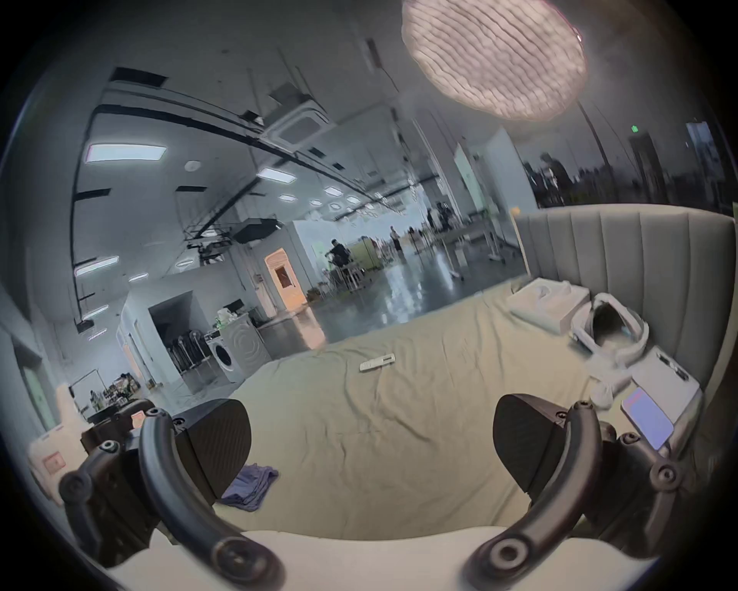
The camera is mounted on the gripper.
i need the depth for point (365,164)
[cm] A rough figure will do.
699 cm
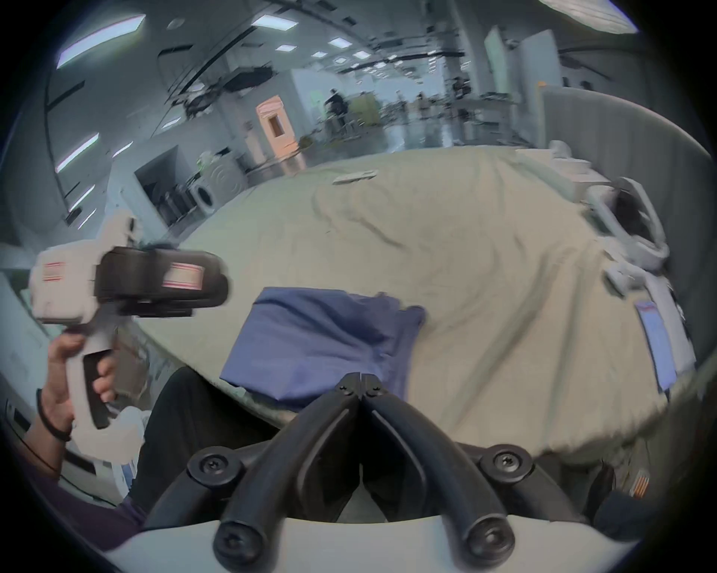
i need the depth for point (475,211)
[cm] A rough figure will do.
38 cm
